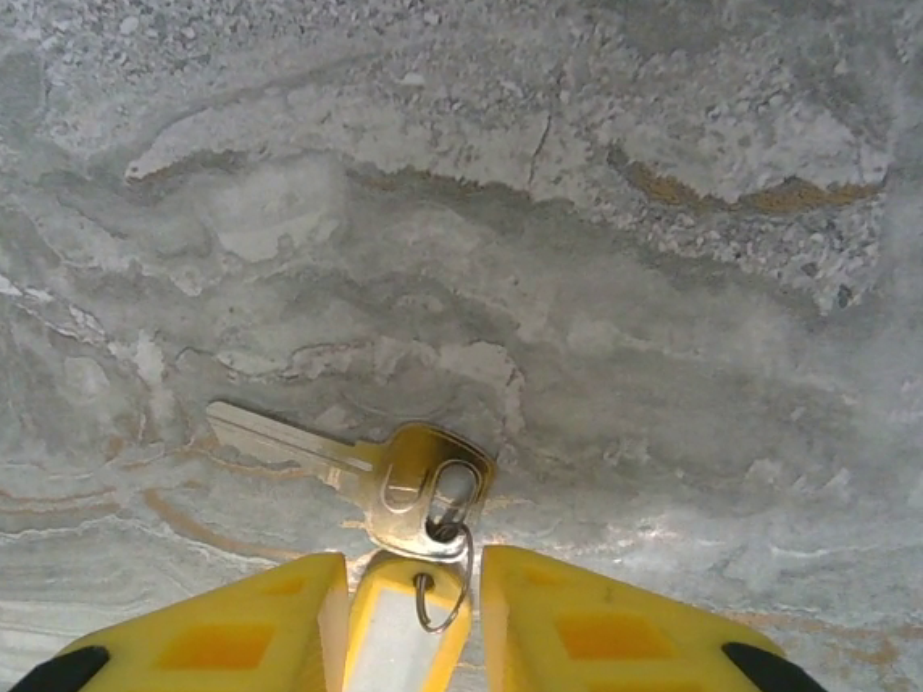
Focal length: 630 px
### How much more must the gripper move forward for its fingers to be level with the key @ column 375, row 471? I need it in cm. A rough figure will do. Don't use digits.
two centimetres

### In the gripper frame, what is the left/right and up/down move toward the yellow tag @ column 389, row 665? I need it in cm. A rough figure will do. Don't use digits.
zero centimetres to the left / three centimetres down

